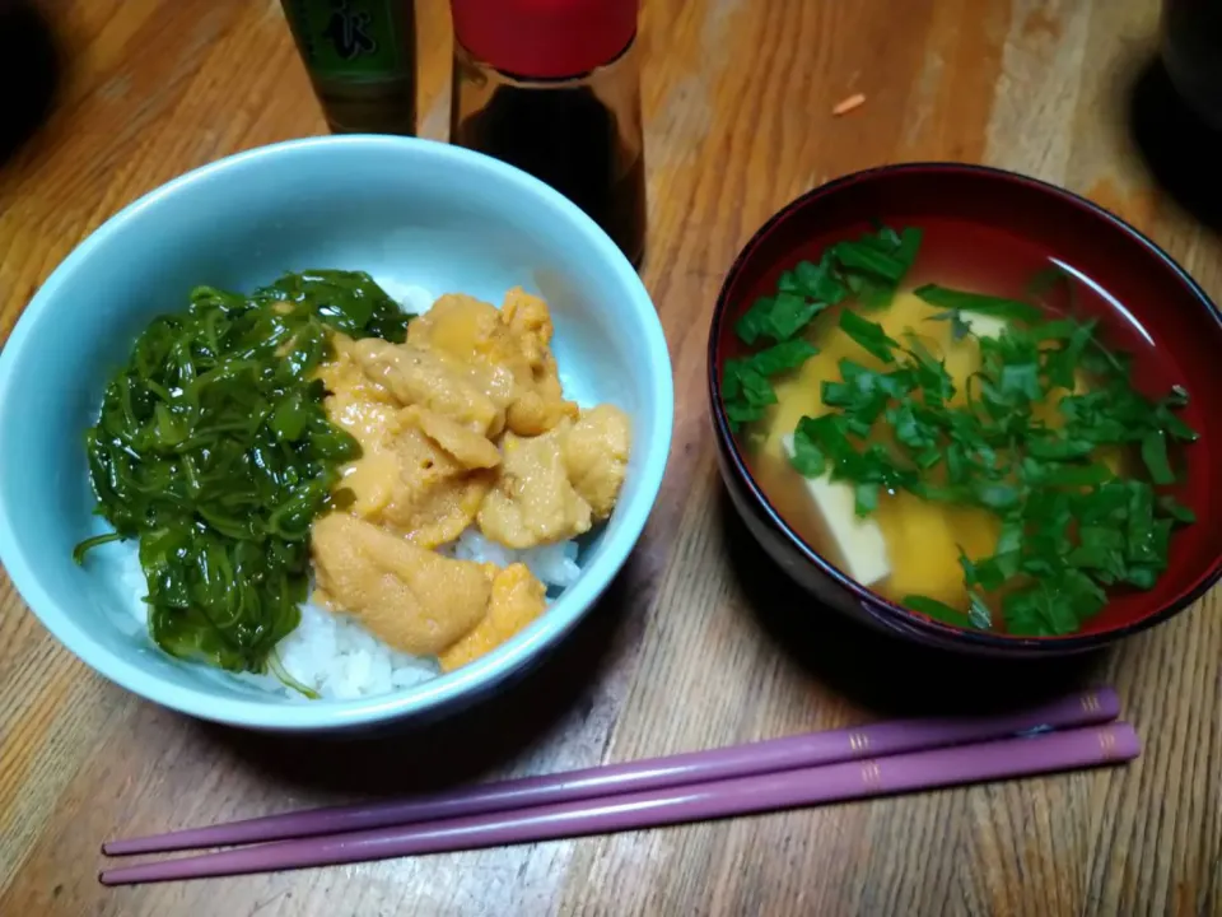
### What's the depth to the purple chopstick at pixel (671,806)?
30.5cm

### Compute the norm of the vector from the chopstick pair at pixel (665,787) to the purple chopstick at pixel (671,806).
0.5cm

### Distance, the sea urchin roe at pixel (458,473) to pixel (1186,711)?
16.8cm

### Tell me how far into the scene the sea urchin roe sits, measured from the camera.
30.1cm

### Determine whether the chopstick pair or pixel (1181,13) is closer to the camera.
The chopstick pair

